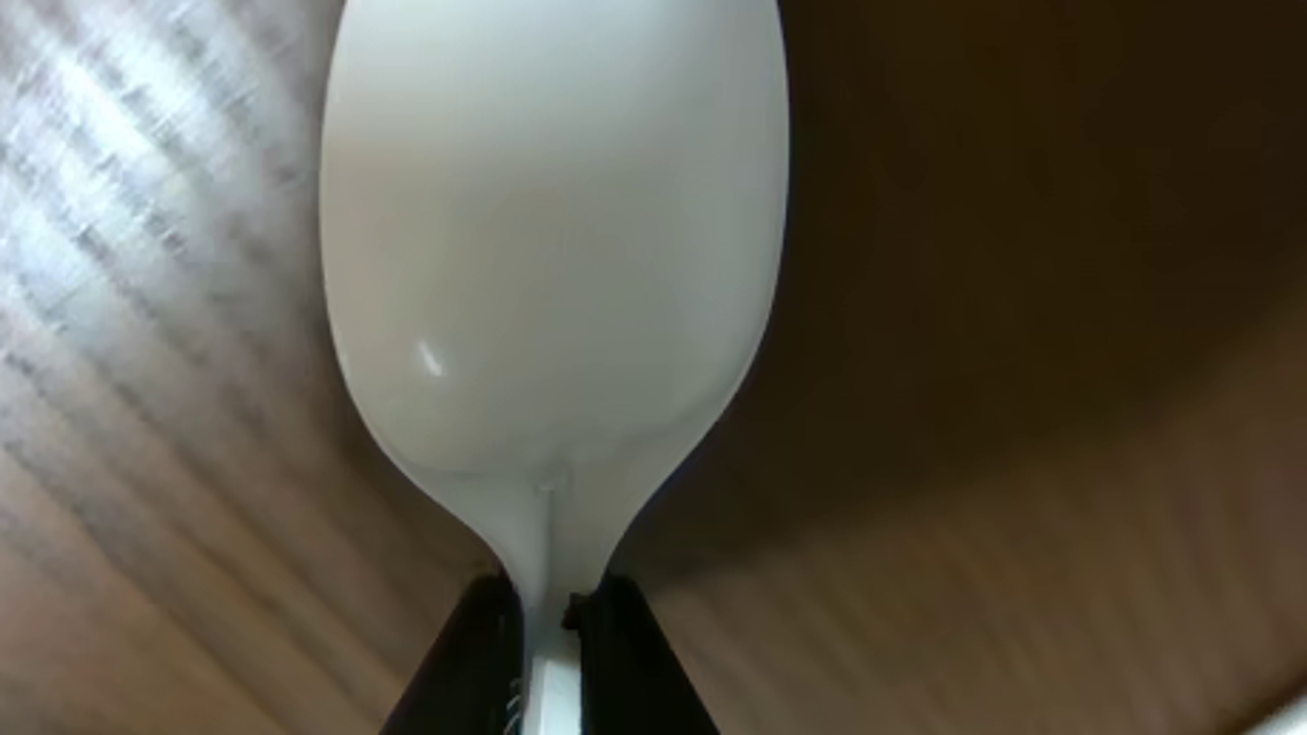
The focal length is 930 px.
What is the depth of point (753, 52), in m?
0.071
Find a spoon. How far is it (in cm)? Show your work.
Location: (553, 178)
Opposite edges: (328, 296), (770, 296)
Span in pixels = 770 − 328 = 442 px
Actual span ≈ 3.8 cm
Depth = focal length × actual span / span in pixels = 930 × 3.8 / 442 = 8.0 cm
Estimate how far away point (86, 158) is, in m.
0.074
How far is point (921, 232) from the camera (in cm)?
8.1
